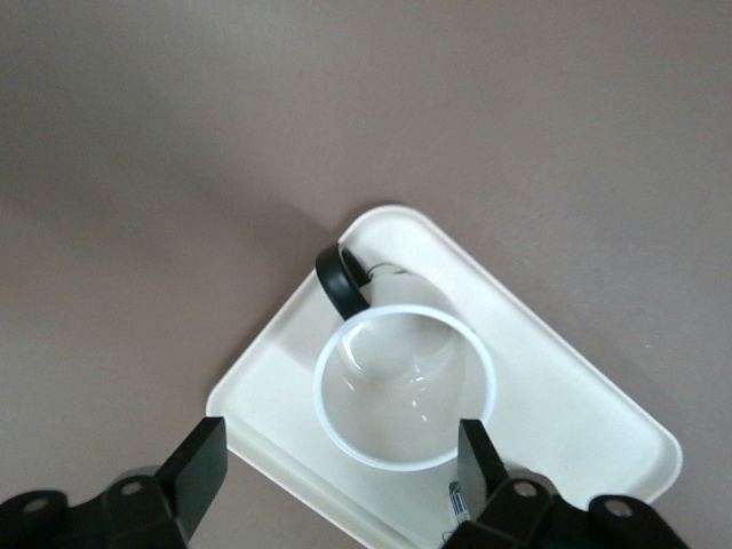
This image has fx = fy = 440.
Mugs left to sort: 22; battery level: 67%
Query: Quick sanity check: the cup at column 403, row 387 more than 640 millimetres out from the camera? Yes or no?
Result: no
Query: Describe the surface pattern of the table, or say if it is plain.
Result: Plain, with no obvious pattern
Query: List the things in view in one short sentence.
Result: A white mug with a black handle sits on a white tray on a greyish-brown surface, with black gripper fingers at the bottom edge.
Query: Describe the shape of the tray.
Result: Rectangular with rounded corners
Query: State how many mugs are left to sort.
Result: 22 mugs
